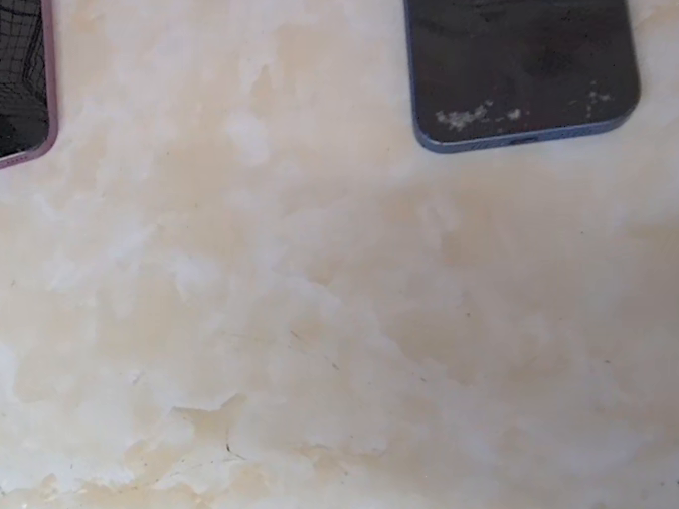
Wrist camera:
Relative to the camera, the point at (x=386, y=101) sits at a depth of 283 millimeters.
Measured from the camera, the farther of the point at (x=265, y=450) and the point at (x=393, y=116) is the point at (x=393, y=116).
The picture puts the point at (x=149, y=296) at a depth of 263 millimeters.
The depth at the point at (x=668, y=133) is 271 millimeters.
